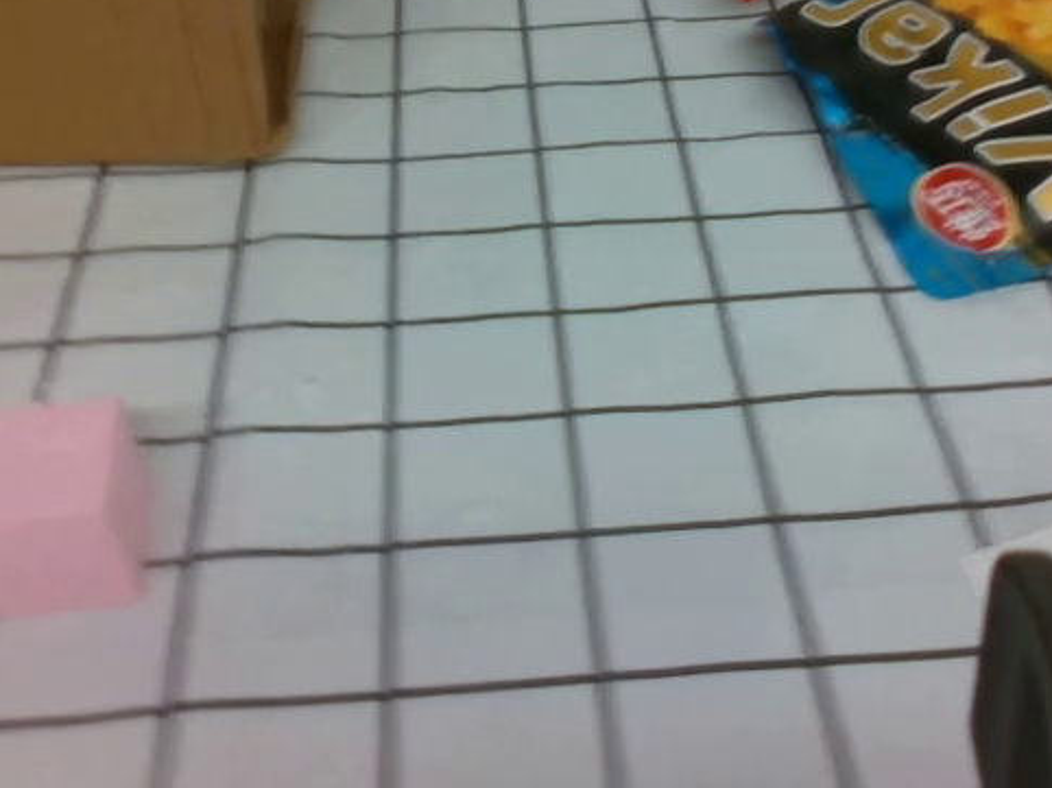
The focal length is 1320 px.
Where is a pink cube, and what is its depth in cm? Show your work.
Pixel: (49, 503)
Edge pixels: (35, 404), (58, 613)
Size in pixels = √((58 − 35)² + (613 − 404)²) = 210 px
Real size ≈ 5.1 cm
Depth = focal length × real size / size in pixels = 1320 × 5.1 / 210 = 32.1 cm
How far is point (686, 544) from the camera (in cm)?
34.1
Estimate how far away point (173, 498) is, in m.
0.349
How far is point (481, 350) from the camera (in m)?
0.389
